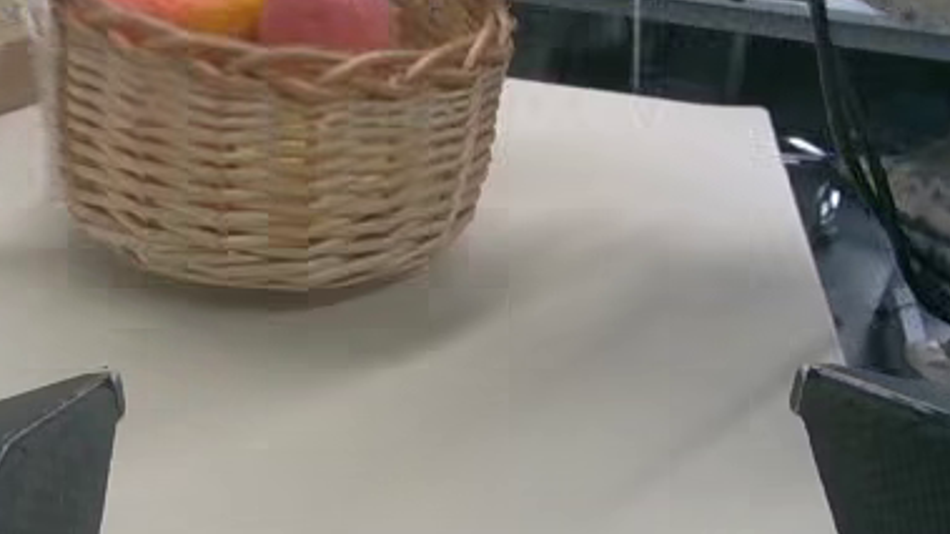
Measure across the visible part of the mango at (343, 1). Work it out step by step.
Actual size ≈ 5.1 cm
Edges: (266, 1), (389, 1)
Apparent size = 389 - 266 = 123 px
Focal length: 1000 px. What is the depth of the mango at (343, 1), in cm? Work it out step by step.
Depth = focal length * actual size / apparent size = 1000 * 5.1 / 123 = 41.5 cm
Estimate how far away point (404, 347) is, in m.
0.382
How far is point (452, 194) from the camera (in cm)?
40.3
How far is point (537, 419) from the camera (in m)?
0.351
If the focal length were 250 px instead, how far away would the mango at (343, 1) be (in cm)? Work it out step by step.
Depth = focal length * actual size / apparent size = 250 * 5.1 / 123 = 10.4 cm
